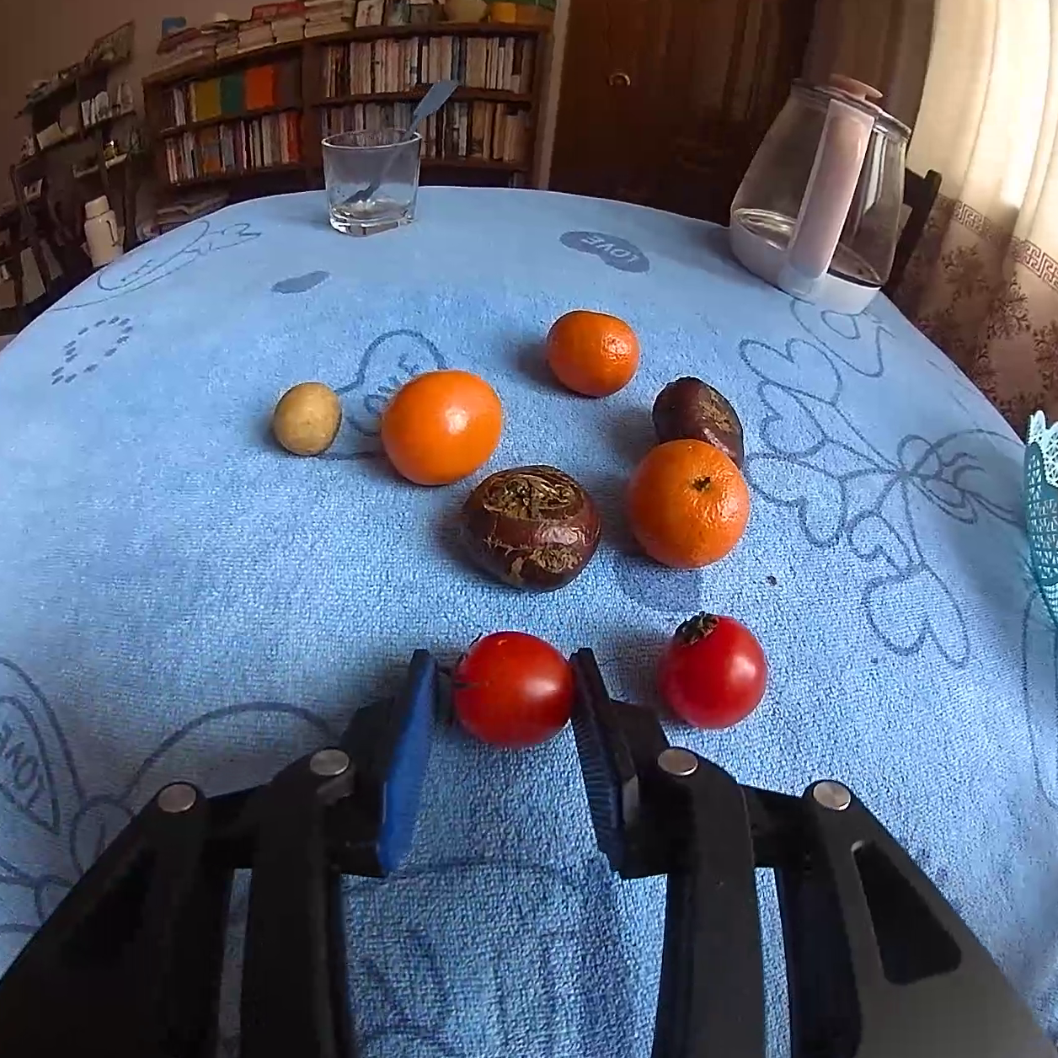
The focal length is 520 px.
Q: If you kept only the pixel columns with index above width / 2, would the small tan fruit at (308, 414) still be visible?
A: no
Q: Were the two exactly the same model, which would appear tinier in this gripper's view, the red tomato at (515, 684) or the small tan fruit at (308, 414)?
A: the small tan fruit
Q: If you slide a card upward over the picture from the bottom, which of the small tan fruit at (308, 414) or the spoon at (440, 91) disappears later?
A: the spoon
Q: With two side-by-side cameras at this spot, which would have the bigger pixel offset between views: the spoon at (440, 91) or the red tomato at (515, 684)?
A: the red tomato
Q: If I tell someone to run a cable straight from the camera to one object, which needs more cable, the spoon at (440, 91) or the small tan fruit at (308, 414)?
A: the spoon
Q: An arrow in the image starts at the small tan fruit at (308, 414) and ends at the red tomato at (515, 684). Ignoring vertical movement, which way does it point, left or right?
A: right
